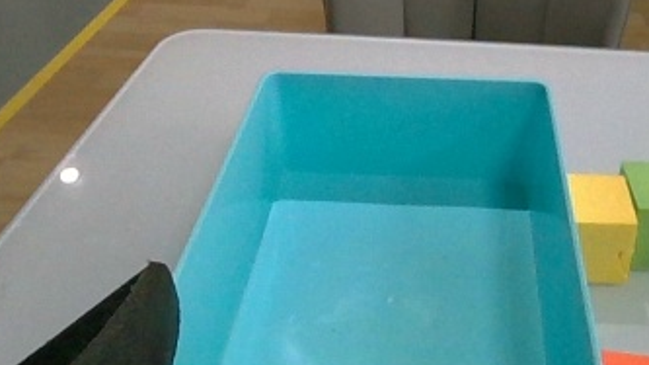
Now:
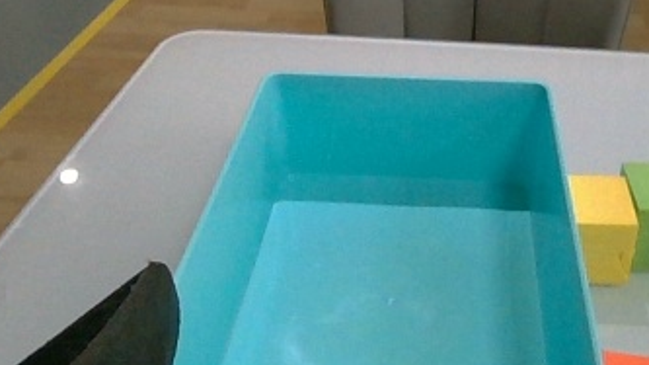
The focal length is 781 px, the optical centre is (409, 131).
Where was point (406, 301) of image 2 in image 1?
[405, 300]
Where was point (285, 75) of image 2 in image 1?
[285, 73]
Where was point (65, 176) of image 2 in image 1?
[65, 175]
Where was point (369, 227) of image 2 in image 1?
[368, 226]
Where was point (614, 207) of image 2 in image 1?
[614, 206]
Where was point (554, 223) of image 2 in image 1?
[553, 222]
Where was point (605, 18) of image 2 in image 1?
[604, 16]
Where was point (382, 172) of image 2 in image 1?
[382, 171]
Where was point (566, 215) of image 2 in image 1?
[565, 214]
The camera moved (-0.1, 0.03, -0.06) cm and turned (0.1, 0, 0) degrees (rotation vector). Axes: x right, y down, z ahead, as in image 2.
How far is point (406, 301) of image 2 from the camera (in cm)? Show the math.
In image 1: (405, 300)
Lens distortion: small
With the camera's turn undone = (405, 300) rotated by (-0.1, 0, 0) degrees = (405, 301)
Shift in x = 405 - 406 = -1 px, too small to triangulate
Depth ≈ 56.8 cm
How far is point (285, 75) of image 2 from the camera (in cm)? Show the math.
In image 1: (285, 73)
Lens distortion: small
With the camera's turn undone = (285, 73) rotated by (-0.1, 0, 0) degrees = (285, 74)
Shift in y = 74 - 75 = -1 px, too small to triangulate
Depth ≈ 64.6 cm
